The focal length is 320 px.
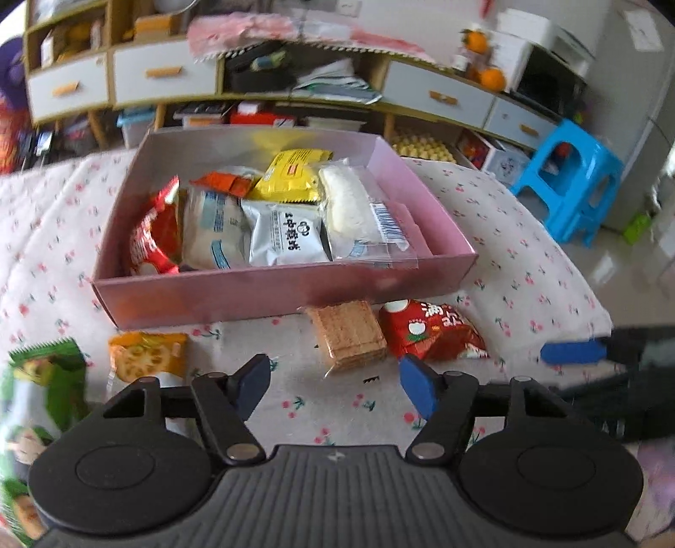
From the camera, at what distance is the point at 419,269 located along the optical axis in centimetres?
20.2

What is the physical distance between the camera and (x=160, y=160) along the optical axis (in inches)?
10.22

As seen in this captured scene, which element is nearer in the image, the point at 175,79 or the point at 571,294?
the point at 571,294

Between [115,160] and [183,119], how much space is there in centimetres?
77.3

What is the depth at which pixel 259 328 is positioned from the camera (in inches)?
7.34

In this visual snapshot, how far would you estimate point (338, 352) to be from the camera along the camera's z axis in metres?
0.169

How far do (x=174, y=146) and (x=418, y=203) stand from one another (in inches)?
9.53

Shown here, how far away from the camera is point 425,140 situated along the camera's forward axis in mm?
1226

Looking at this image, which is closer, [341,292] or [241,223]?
[341,292]

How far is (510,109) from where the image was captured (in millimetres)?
991

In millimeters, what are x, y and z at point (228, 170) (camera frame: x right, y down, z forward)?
(-103, -113, 280)

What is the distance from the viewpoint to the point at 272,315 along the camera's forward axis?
193mm

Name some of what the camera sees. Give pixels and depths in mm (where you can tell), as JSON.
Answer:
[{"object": "white packet", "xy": [287, 234], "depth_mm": 216}, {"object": "yellow packet", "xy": [291, 175], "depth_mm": 250}, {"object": "orange packet", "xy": [147, 356], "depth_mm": 142}, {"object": "blue stool", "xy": [569, 181]}, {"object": "red snack packet", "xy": [430, 331], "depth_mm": 187}, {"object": "green packet", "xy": [42, 379]}]

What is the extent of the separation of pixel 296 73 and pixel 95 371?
1061 millimetres

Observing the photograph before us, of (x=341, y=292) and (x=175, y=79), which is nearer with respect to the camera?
(x=341, y=292)

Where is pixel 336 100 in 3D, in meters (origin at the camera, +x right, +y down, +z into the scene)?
(0.008, -0.601, 0.891)

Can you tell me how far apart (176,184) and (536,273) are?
345 mm

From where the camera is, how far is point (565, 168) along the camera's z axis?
112.8 cm
